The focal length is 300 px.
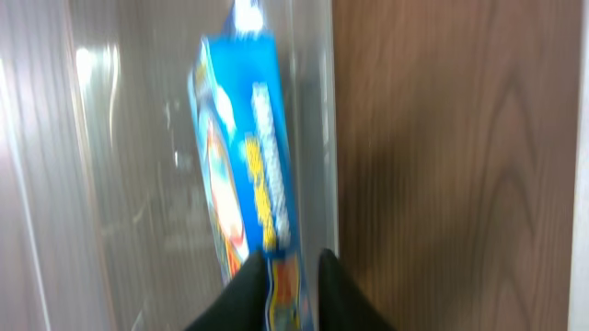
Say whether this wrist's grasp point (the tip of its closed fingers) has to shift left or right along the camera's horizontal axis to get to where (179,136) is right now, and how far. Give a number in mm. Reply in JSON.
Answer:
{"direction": "left", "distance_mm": 75}

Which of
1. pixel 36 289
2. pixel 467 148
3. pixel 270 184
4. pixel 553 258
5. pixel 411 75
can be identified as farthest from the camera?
pixel 553 258

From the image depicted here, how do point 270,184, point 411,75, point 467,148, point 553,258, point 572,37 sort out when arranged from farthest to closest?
1. point 553,258
2. point 572,37
3. point 467,148
4. point 411,75
5. point 270,184

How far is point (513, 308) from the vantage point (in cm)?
32.2

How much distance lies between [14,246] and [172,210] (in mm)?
91

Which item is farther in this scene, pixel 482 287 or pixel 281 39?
pixel 482 287

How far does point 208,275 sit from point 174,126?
0.356ft

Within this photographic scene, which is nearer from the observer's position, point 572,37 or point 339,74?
point 339,74

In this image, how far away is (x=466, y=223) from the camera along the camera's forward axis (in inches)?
11.28

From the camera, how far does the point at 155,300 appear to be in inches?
8.12

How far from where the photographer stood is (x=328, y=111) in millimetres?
229

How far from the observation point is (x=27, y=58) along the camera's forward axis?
0.169 metres

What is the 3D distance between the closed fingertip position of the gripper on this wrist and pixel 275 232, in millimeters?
16

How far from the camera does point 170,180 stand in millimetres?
200

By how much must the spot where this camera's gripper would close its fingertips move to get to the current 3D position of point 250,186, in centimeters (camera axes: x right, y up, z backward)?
(-1.4, 2.7, -0.9)

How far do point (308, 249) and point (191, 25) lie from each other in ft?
0.599

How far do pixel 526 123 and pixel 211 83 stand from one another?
1.073 feet

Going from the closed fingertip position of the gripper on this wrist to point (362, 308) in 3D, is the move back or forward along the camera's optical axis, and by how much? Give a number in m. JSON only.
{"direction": "back", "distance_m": 0.034}

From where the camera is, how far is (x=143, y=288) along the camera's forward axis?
20.3cm

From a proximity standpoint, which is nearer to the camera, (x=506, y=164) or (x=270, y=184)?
(x=270, y=184)

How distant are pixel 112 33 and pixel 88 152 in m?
0.074

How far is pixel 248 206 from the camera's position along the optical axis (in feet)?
0.344

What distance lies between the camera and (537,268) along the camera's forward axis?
32.6 centimetres

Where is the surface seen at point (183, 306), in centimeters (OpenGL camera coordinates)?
(-7.8, -10.2, -21.3)

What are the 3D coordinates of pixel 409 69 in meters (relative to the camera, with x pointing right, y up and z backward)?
(0.098, 0.079, -0.247)

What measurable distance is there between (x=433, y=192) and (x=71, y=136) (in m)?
0.280

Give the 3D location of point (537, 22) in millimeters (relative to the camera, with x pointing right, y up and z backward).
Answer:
(236, 136, -283)
